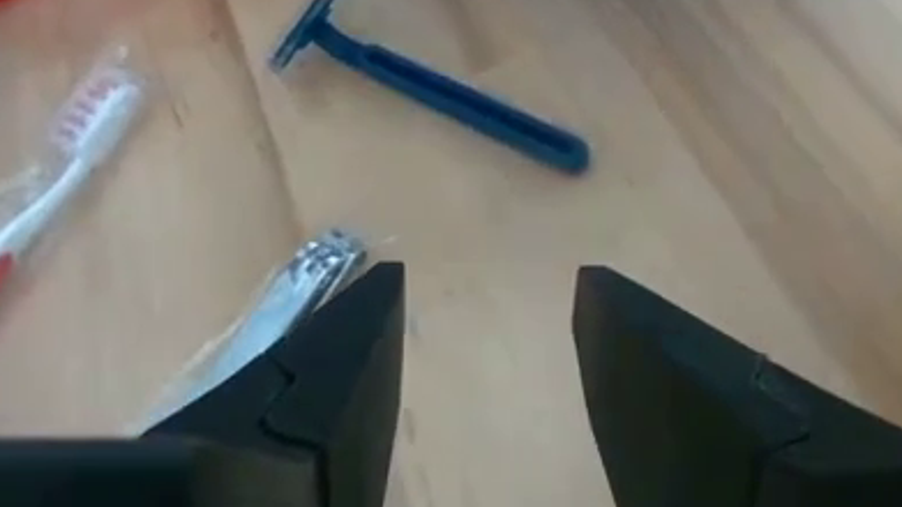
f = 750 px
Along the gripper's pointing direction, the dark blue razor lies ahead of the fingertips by 10.9 cm.
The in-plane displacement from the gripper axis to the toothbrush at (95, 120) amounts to 13.1 cm to the left and 2.4 cm down.
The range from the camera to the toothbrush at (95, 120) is 26.3 cm.
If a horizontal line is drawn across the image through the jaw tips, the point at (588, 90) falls above it.
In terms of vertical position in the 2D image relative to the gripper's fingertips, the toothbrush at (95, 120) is further up.
